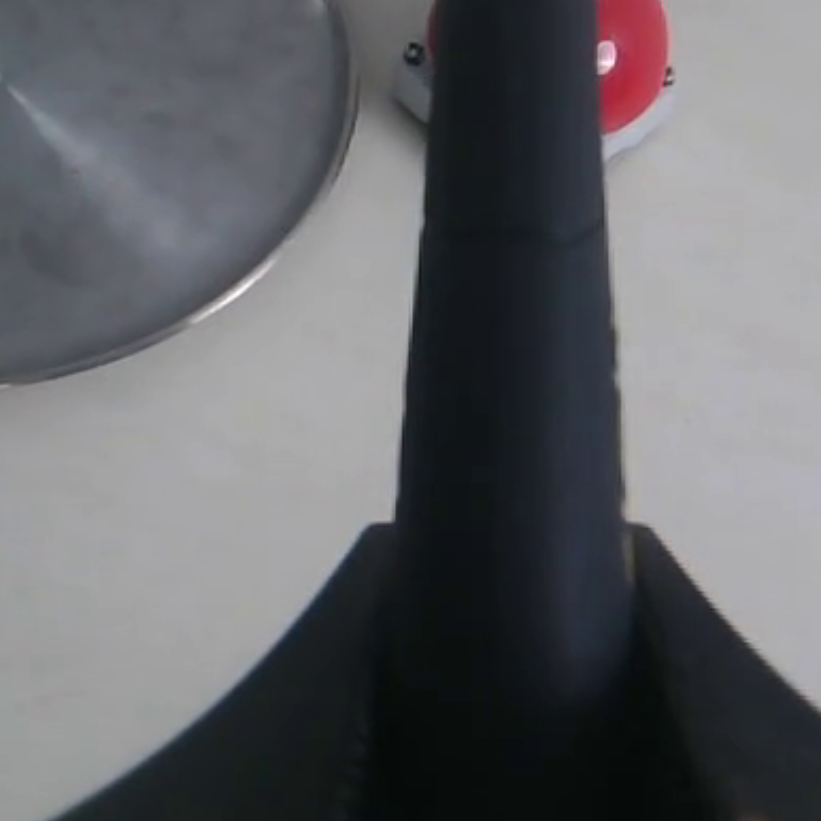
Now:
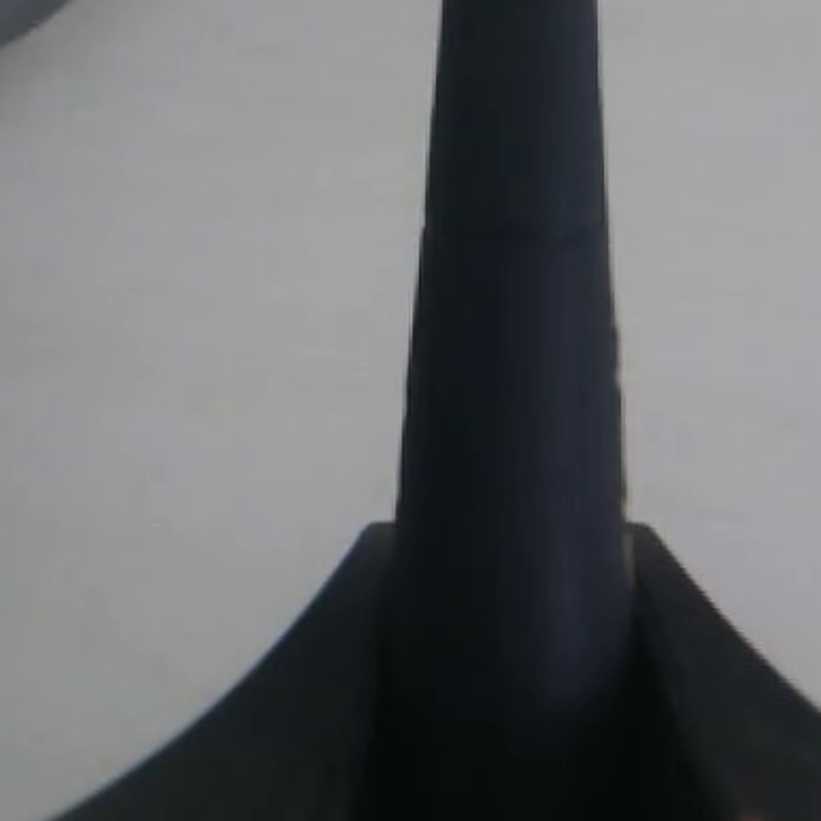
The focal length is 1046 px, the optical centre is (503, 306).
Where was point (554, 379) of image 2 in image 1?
moved
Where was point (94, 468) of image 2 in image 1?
[33, 795]
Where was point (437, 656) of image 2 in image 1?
on the gripper
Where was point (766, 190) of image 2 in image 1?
hidden
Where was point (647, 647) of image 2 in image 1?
on the gripper
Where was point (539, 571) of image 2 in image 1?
on the gripper
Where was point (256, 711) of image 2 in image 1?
on the gripper
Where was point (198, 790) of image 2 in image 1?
on the gripper
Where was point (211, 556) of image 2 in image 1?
out of view
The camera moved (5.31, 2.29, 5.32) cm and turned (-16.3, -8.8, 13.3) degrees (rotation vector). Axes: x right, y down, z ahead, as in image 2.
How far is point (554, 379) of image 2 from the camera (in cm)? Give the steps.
Match in image 1: it moved, so can't triangulate
Estimated depth ≈ 8.8 cm
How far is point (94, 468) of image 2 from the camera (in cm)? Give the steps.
Match in image 1: (33, 795)
Lens distortion: small
Corrected for the turn = (33, 795) rotated by (16.3, 8.8, -13.3) degrees = (322, 518)
Shift in x = 322 - 94 = 228 px
Pixels from centre = 322 - 503 = -181 px
Depth = (focal length · move right - pixels from centre · move ahead) / shift = (1046 · 5.31 - (-181) · 5.32) / 228 = (5554.26 - (-962.92)) / 228 = 6517.18 / 228 = 28.6 cm
